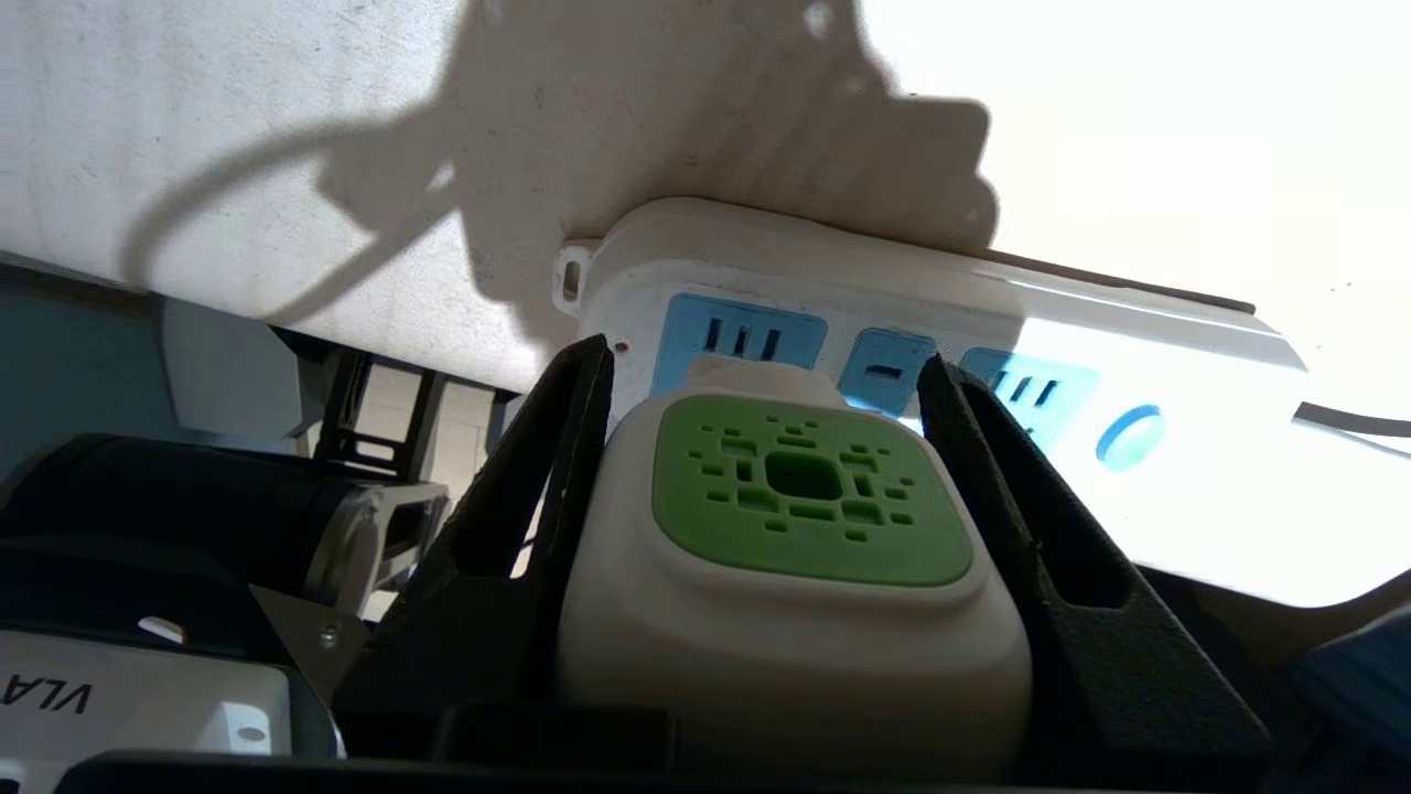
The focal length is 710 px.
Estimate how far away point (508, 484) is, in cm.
9.6
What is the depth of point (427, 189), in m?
0.176
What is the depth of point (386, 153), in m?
0.171
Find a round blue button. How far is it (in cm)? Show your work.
Position in the image: (1133, 433)
Edge pixels: (1104, 465), (1159, 410)
Size in the image = √((1159 − 1104)² + (465 − 410)²) = 78 px
Real size ≈ 1.9 cm
Distance from the camera = focal length × real size ÷ size in the image = 710 × 1.9 ÷ 78 = 17.3 cm
